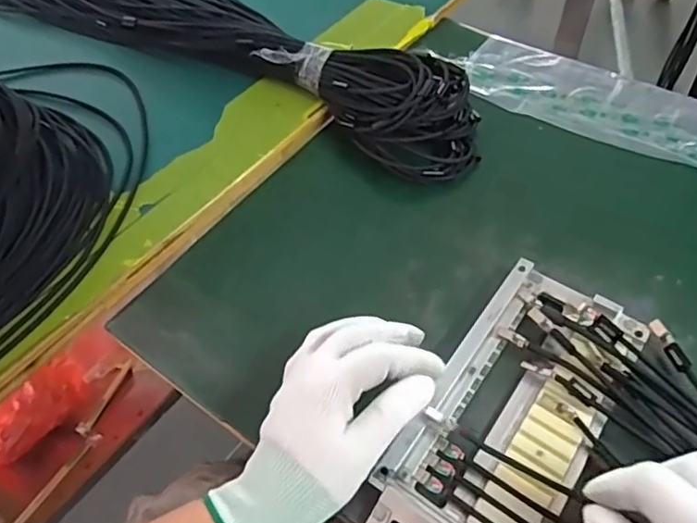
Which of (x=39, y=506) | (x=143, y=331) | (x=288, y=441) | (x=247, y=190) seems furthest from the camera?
(x=39, y=506)

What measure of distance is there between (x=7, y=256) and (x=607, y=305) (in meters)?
0.449

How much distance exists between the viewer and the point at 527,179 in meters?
0.542

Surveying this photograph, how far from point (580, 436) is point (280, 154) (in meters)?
0.333

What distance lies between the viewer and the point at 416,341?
0.396 meters

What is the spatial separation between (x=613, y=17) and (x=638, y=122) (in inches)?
55.09

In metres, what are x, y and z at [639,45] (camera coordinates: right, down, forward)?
(1.019, -0.759, 2.097)

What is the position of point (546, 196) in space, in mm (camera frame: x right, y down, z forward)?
(177, -59, 538)

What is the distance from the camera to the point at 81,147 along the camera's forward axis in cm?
52.4

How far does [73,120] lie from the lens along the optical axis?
549 mm

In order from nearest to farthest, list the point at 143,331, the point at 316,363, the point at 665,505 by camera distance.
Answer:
the point at 665,505 → the point at 316,363 → the point at 143,331

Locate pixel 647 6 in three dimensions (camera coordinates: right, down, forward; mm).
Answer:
(1006, -863, 2007)

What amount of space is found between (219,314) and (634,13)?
6.924 ft

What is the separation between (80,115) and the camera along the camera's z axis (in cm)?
57.4

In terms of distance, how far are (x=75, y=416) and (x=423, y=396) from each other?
1.883 ft

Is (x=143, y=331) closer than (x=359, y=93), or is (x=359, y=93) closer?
(x=143, y=331)

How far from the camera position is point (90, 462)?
0.729m

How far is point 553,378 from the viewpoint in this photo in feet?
1.314

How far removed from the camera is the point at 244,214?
50.6 cm

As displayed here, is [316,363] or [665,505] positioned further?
[316,363]

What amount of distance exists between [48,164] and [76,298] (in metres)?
0.122

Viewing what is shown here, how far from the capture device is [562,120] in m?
0.560

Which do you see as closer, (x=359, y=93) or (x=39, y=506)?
(x=359, y=93)
